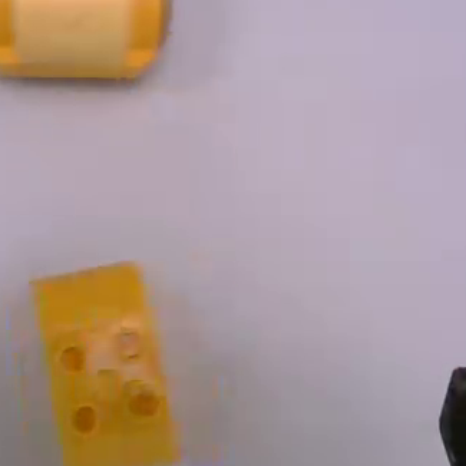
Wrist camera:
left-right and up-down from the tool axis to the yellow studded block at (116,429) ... left by 0.6 inches / down by 2.0 inches
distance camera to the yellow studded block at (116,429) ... 6.0 inches
